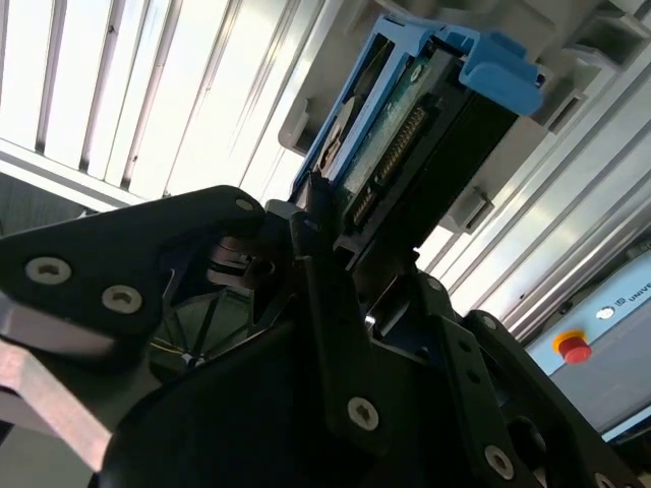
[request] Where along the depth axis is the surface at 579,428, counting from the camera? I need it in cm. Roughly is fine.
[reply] 9
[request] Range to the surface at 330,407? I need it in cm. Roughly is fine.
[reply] 6
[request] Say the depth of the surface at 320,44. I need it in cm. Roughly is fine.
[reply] 32
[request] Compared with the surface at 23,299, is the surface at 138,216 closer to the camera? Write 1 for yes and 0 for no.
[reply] 0
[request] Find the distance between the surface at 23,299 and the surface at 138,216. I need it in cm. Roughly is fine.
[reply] 3
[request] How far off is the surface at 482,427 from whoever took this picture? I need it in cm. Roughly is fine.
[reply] 7
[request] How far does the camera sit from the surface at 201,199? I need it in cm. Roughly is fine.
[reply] 10
